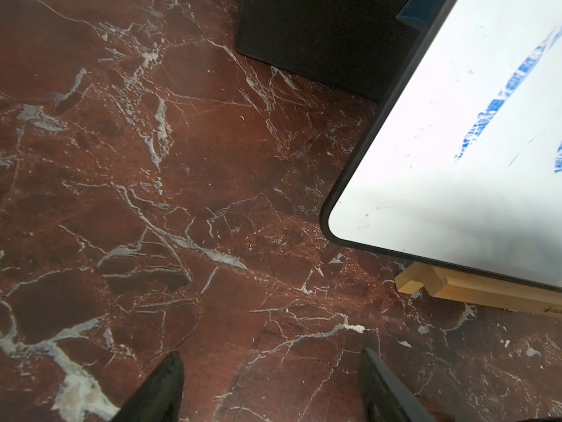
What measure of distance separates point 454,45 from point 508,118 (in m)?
0.058

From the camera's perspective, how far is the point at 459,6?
4.46 inches

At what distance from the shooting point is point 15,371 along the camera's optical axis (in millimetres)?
140

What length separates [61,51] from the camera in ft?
0.709

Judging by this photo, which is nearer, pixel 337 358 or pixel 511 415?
pixel 337 358

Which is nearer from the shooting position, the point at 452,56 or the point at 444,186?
the point at 452,56

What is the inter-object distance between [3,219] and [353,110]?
346mm

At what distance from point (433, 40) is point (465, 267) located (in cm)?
18.2

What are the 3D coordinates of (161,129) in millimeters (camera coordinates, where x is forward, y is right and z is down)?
(227, -105, -66)

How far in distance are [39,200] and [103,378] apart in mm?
117

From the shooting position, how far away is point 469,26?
119mm

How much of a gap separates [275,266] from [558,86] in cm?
19.8

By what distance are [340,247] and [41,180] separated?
0.243m

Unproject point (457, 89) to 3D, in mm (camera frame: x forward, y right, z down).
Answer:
(135, 88, -56)

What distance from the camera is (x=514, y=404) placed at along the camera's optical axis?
0.271 metres

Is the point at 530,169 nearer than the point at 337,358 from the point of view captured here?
Yes

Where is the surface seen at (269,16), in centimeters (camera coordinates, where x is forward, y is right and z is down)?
(25.7, -1.2, -17.7)

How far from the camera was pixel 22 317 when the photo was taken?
5.85 inches

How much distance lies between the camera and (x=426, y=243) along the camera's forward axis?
0.205m

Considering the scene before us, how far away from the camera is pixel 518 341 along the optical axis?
306 mm

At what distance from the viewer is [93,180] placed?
0.626ft

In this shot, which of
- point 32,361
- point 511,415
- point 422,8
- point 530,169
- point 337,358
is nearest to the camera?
point 32,361

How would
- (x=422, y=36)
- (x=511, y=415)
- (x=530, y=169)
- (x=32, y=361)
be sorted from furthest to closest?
(x=511, y=415)
(x=530, y=169)
(x=32, y=361)
(x=422, y=36)
